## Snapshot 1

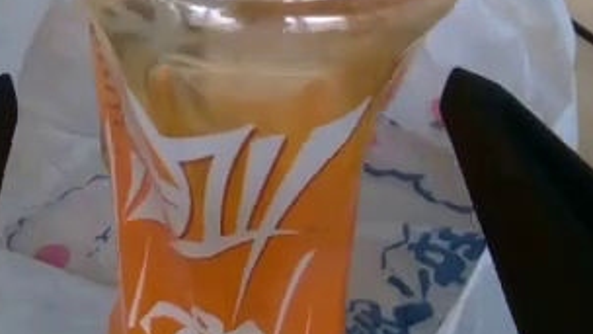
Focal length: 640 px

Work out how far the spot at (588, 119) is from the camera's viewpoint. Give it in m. 0.308 metres.
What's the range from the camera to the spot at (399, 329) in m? 0.216 metres.
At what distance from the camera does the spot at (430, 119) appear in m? 0.275 metres.
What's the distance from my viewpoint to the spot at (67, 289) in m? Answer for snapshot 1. 0.201 metres.
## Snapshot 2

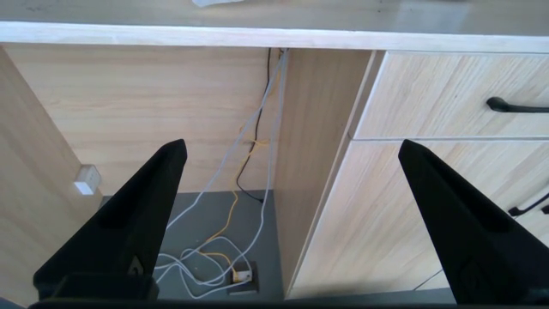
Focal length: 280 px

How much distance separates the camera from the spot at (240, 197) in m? 1.225 metres.
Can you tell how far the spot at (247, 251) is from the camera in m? 1.094 metres.
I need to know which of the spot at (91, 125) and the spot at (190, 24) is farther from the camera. The spot at (91, 125).
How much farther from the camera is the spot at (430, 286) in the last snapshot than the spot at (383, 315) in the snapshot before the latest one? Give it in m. 0.665 metres.
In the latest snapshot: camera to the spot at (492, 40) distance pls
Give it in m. 0.254 metres.
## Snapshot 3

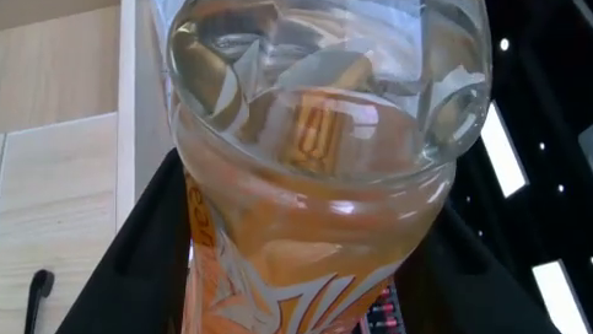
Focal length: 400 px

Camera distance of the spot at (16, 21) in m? 1.101 metres.
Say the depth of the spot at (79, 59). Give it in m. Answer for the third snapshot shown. 1.067 metres.
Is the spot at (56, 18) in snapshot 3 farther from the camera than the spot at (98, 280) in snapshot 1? Yes.
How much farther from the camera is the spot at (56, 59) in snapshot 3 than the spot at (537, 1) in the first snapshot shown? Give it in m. 0.836 metres.
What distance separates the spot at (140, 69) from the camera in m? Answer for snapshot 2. 0.795 metres.
